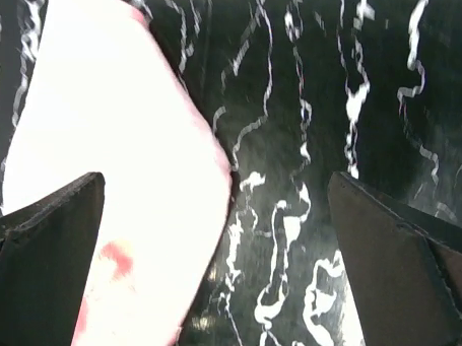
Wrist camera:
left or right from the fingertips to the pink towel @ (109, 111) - left
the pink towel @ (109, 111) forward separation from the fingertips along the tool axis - 16.8 centimetres
